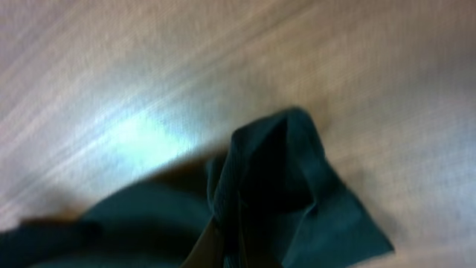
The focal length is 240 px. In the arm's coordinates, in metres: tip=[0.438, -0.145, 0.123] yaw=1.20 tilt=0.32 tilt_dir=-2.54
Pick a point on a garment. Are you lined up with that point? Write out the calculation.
Garment: at (314, 222)
Going straight down, the gripper lands at: (273, 140)
Offset right in the picture ≈ 0.041 m
Offset up in the picture ≈ -0.074 m
Picture right, in the arm's axes = (cos(yaw), sin(yaw)) = (cos(1.20), sin(1.20)) = (0.362, 0.932)
Picture up, in the arm's axes = (-sin(yaw), cos(yaw)) = (-0.932, 0.362)
Move = offset right · picture right + offset up · picture up = 0.041 · (0.362, 0.932) + (-0.074) · (-0.932, 0.362) = (0.084, 0.011) m
Goal = tip + move = (0.438, -0.145) + (0.084, 0.011) = (0.522, -0.134) m
Distance to move = √(0.084² + 0.011²) = 0.085 m
Lined up (within 0.02 m)? 0.085 ≥ 0.02, so no
